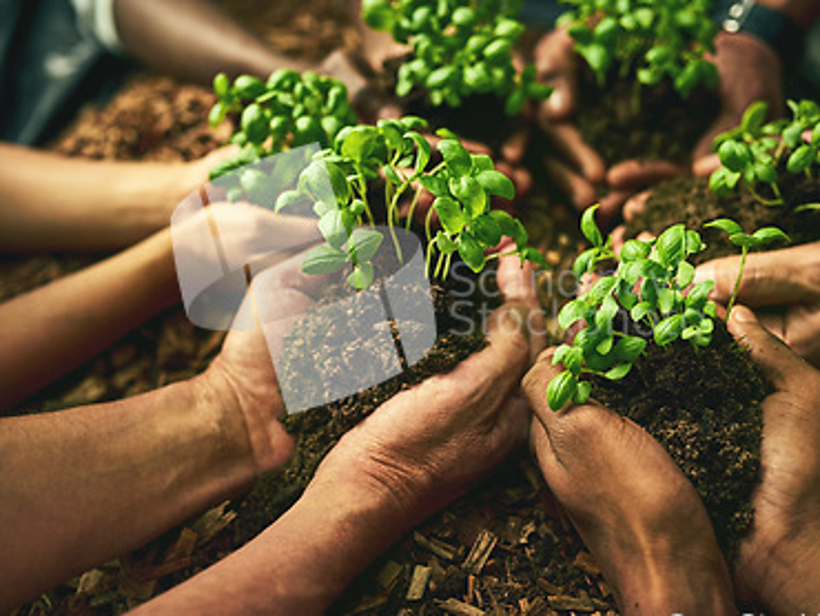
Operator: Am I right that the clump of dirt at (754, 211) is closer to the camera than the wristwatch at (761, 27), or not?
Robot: yes
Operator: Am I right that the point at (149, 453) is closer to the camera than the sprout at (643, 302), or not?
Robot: no
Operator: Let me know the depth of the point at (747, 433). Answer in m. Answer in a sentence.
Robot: Measured from the camera, the point at (747, 433) is 0.322 m away.
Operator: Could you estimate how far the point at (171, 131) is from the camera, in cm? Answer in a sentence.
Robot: The estimated depth of the point at (171, 131) from the camera is 57.8 cm.
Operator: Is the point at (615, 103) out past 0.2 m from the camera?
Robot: yes
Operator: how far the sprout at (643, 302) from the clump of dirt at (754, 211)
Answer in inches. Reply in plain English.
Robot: Straight-line distance, the sprout at (643, 302) to the clump of dirt at (754, 211): 5.0 in.
